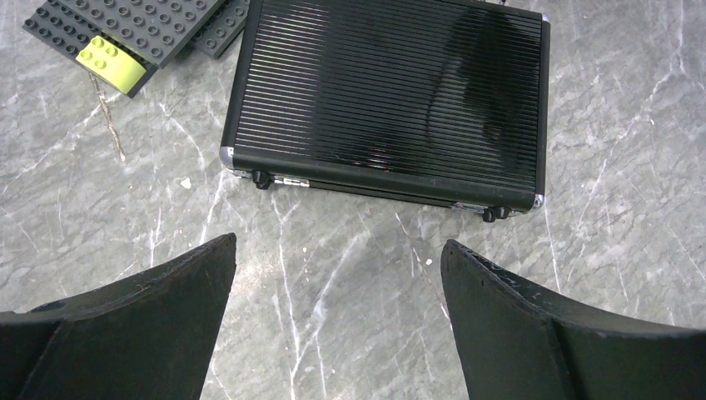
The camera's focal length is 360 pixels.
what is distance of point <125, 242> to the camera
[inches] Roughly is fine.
14 inches
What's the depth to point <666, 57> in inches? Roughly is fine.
18 inches
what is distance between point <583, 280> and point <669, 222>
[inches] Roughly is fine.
5 inches
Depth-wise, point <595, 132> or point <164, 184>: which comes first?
point <164, 184>
